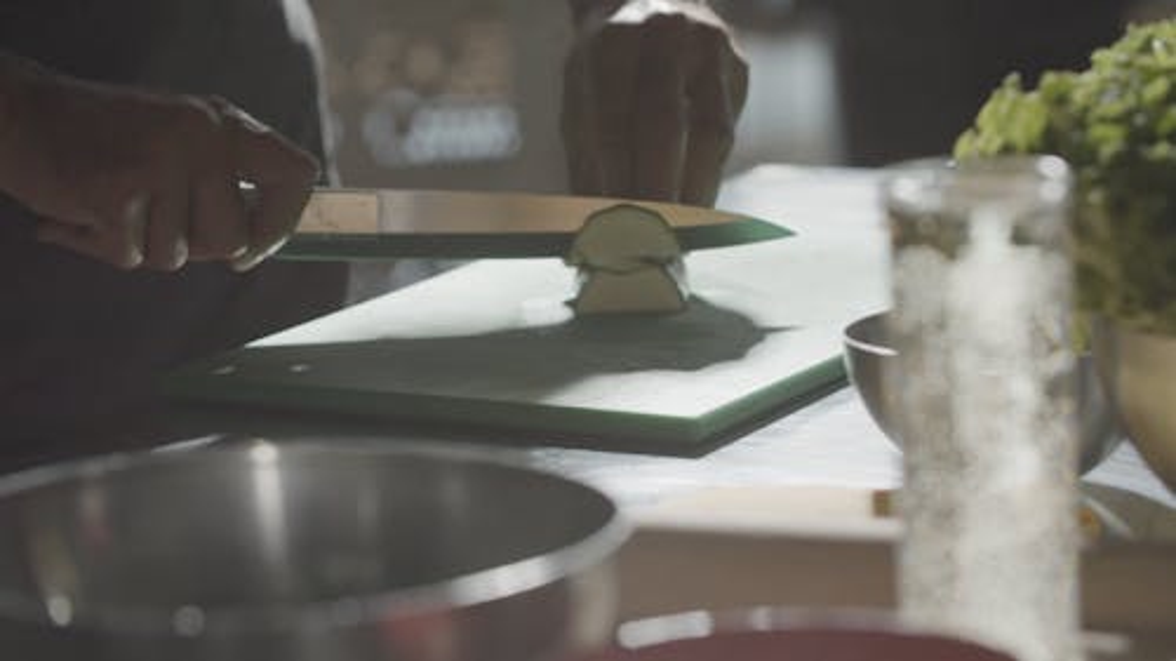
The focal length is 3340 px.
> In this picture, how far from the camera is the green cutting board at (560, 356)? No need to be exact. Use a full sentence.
Seen from the camera, the green cutting board at (560, 356) lies at a depth of 1.5 metres.
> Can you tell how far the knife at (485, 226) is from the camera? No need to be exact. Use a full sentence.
The camera is separated from the knife at (485, 226) by 1.7 metres.
